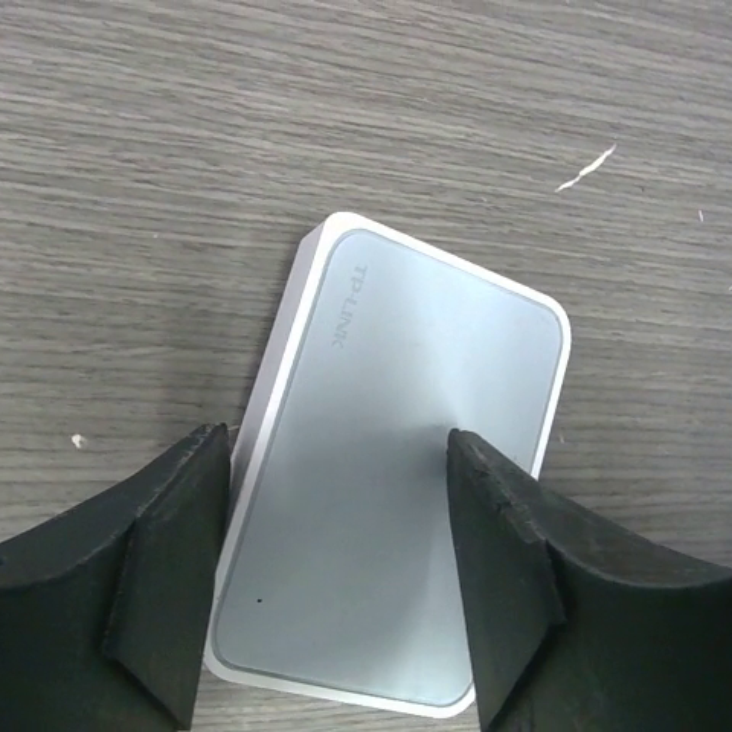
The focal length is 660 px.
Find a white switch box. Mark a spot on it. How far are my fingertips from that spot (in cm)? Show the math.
Where the fingertips would meet: pixel (336, 449), depth ≈ 14.9 cm
White switch box: pixel (403, 456), depth ≈ 14.8 cm
Forward = object depth - fingertip depth = 14.8 - 14.9 = -0.1 cm
Right of the fingertips ≈ 1.5 cm
Down from the fingertips ≈ 0.2 cm
Total distance = √(forward² + right² + down²) = √((-0.1)² + 1.5² + 0.2²) = 1.5 cm
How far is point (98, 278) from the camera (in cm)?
15.7
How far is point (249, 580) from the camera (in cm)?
13.8
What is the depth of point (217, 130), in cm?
16.7
